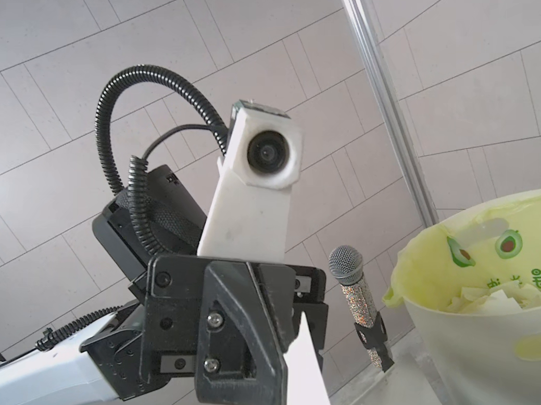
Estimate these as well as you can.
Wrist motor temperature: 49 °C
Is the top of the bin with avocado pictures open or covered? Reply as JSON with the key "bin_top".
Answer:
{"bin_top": "open"}
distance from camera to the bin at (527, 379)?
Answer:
roughly 11.7 inches
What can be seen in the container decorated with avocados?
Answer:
White scraps that look like paper
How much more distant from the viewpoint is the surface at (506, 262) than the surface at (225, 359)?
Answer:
roughly 12.8 inches
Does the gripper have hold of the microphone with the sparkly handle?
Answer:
No, the gripper isn't holding the microphone.
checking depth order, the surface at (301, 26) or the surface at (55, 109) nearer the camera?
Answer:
the surface at (55, 109)
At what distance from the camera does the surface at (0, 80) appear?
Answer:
roughly 25.9 inches
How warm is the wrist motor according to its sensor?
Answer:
The wrist motor is reading 49 °C.
